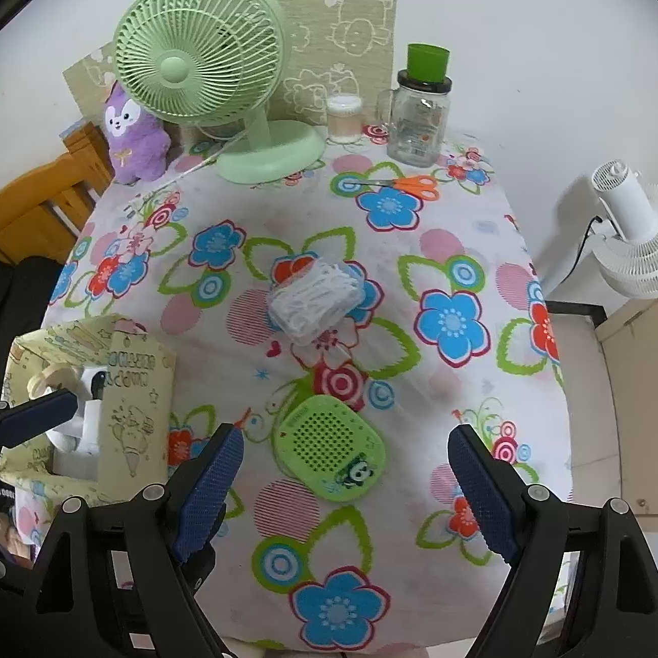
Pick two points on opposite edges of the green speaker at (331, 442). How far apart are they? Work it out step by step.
True span ~ 7.5 cm
Endpoints: (300, 481), (356, 413)
Apparent span = sqrt((356 - 300)**2 + (481 - 413)**2) = 88 px
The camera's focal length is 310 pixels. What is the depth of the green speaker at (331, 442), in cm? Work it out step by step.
Distance = focal length * true span / apparent span = 310 * 7.5 / 88 = 26.4 cm
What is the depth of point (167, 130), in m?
0.417
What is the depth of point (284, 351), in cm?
29.1
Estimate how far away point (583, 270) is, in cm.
82.8
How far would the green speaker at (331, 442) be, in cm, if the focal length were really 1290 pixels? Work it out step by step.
Distance = focal length * true span / apparent span = 1290 * 7.5 / 88 = 109.9 cm
